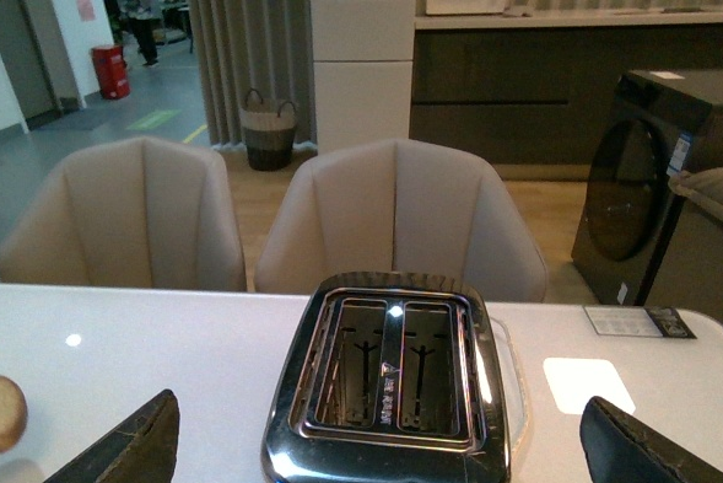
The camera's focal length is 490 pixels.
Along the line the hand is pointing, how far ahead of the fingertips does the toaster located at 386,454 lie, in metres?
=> 0.125 metres.
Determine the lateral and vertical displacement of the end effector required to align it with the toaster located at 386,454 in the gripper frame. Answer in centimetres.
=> 1.9 centimetres to the right, then 14.8 centimetres down.
